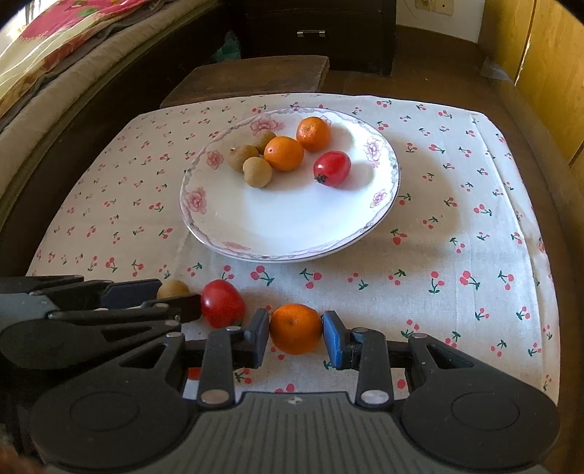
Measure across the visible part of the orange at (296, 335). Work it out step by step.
True size ~ 2.7 cm
Edge pixels: (296, 303), (296, 355)
Apparent size = 355 - 303 = 52 px
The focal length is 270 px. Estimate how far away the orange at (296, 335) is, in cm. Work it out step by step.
Distance = focal length * true size / apparent size = 270 * 2.7 / 52 = 14.0 cm
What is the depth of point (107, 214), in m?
0.26
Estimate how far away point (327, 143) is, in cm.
24.6
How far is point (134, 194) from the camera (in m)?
0.27
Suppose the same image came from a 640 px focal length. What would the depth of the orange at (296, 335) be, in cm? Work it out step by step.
Distance = focal length * true size / apparent size = 640 * 2.7 / 52 = 33.2 cm
